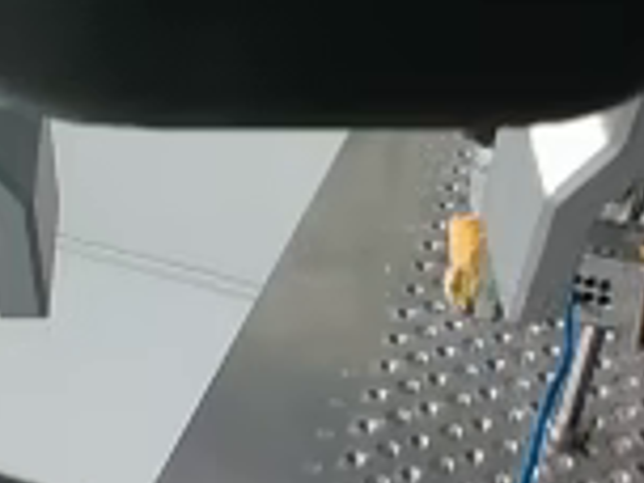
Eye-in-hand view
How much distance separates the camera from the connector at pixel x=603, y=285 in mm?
Along the camera's viewing axis, the connector at pixel x=603, y=285 is 355 mm out.

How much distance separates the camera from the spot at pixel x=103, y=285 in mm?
Along the camera's viewing axis, the spot at pixel x=103, y=285 is 1735 mm out.

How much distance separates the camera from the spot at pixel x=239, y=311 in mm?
Along the camera's viewing axis, the spot at pixel x=239, y=311 is 1746 mm out.

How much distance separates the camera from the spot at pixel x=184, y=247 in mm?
Along the camera's viewing axis, the spot at pixel x=184, y=247 is 1769 mm out.

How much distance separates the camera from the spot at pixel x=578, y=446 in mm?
Along the camera's viewing axis, the spot at pixel x=578, y=446 is 497 mm out.

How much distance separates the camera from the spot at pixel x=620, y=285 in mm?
Along the camera's viewing axis, the spot at pixel x=620, y=285 is 352 mm out.

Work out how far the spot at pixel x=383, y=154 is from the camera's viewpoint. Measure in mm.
The z-distance from the camera to the spot at pixel x=383, y=154 is 678 mm.

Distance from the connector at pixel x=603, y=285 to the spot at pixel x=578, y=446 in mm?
In the real scene, the spot at pixel x=578, y=446 and the connector at pixel x=603, y=285 are separated by 157 mm, point to point.

